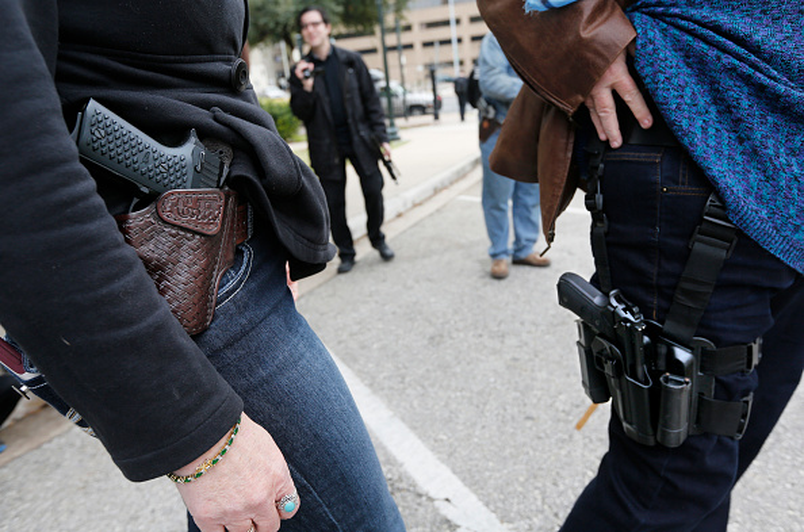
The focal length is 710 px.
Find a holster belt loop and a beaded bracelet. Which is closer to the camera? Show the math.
Holster belt loop: at (700, 272), depth ~ 70.3 cm
Beaded bracelet: at (207, 460), depth ~ 53.5 cm
Comparison: 53.5 < 70.3
Closer: beaded bracelet
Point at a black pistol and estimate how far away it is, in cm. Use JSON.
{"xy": [145, 153], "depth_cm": 56.6}
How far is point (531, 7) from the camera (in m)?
0.733
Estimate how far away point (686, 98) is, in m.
0.692
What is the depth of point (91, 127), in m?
0.540
